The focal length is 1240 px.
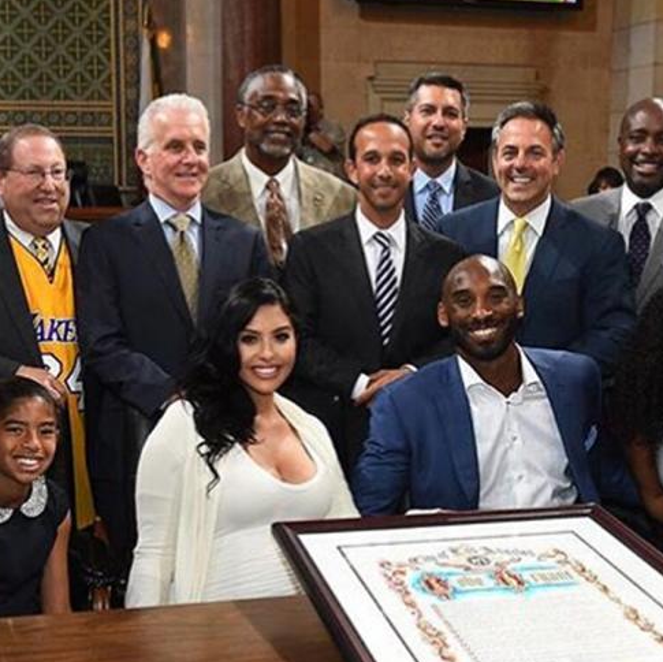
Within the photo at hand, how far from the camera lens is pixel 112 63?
385 inches

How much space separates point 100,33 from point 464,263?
7512 mm

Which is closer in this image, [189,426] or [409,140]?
[189,426]

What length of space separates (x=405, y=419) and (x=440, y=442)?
10cm

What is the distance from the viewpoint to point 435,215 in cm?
439

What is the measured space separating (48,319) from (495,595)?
210 centimetres

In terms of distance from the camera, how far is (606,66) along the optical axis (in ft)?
35.9

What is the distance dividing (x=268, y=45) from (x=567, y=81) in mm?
3157

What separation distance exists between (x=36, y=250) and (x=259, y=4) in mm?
5746

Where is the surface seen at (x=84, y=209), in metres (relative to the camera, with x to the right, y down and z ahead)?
(-1.16, -0.57, 5.81)

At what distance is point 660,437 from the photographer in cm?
302

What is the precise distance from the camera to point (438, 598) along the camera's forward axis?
64.5 inches

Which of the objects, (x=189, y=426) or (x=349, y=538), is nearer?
(x=349, y=538)

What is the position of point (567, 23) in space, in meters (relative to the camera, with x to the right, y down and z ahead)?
(2.01, -2.61, 10.77)

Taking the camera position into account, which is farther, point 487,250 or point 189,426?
point 487,250

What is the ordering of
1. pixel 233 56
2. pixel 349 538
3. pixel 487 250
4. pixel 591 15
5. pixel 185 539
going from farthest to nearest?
pixel 591 15 → pixel 233 56 → pixel 487 250 → pixel 185 539 → pixel 349 538

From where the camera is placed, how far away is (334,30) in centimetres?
999

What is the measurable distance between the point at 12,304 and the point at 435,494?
4.24 feet

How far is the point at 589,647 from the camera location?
152 centimetres

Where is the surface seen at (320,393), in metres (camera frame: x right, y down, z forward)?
(-0.03, 0.18, 3.48)

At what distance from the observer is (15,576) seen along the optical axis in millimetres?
2718

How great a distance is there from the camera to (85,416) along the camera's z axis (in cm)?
346

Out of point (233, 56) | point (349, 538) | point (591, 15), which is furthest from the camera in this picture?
point (591, 15)
